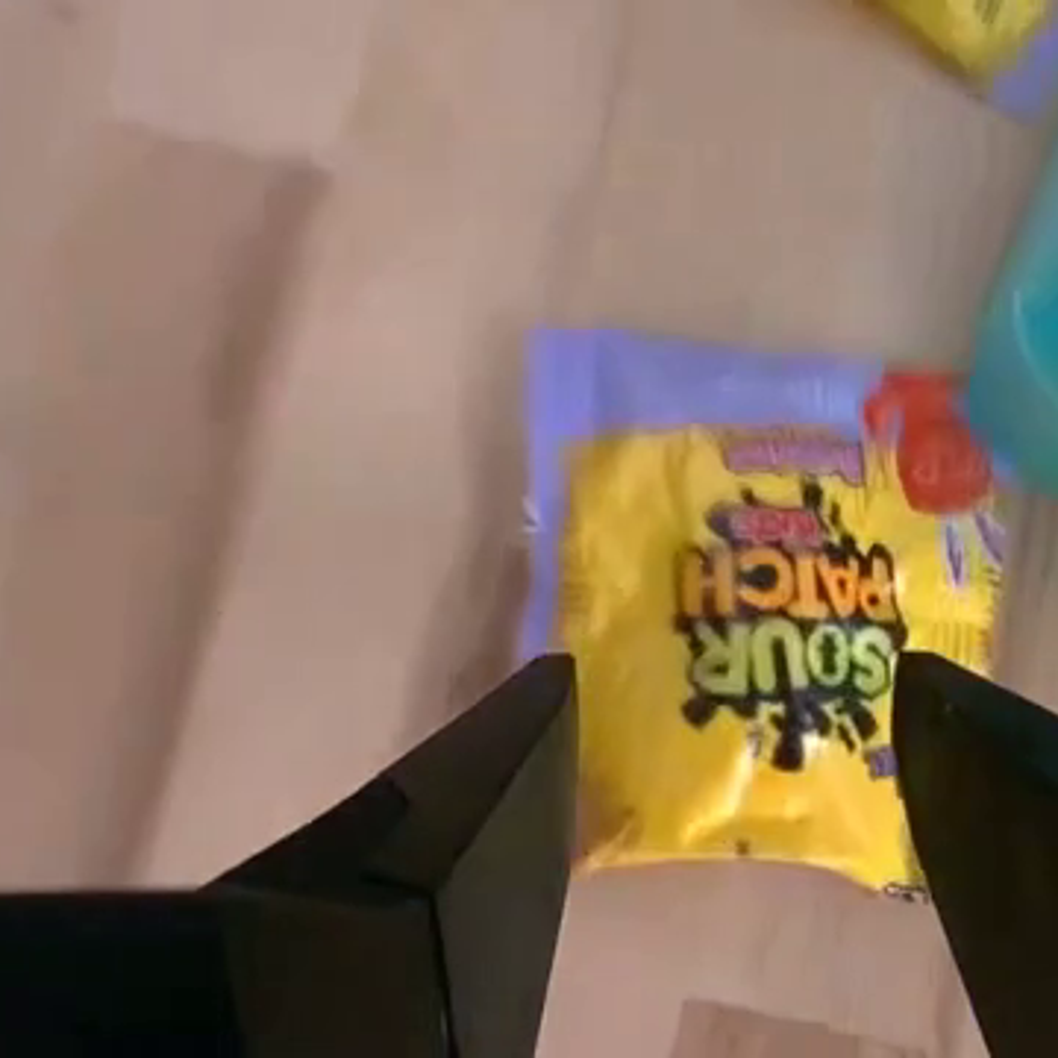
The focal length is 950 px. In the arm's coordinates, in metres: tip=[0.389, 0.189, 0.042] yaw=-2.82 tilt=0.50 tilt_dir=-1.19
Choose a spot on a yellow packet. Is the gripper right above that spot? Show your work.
Yellow packet: pixel (774, 683)
Where the gripper would land: (738, 685)
Error right in the picture ≈ 0.004 m
Error up in the picture ≈ 0.001 m
Picture right, in the arm's axes = (cos(yaw), sin(yaw)) = (cos(-2.82), sin(-2.82)) = (-0.949, -0.316)
Picture up, in the arm's axes = (-sin(yaw), cos(yaw)) = (0.316, -0.949)
Move = error right × picture right + error up × picture up = 0.004 × (-0.949, -0.316) + 0.001 × (0.316, -0.949) = (-0.003, -0.002) m
New position = tip + move = (0.389, 0.189) + (-0.003, -0.002) = (0.386, 0.187) m
Length of the move = √((-0.003)² + (-0.002)²) = 0.004 m
Lined up (within 0.02 m)? 0.004 < 0.02, so yes
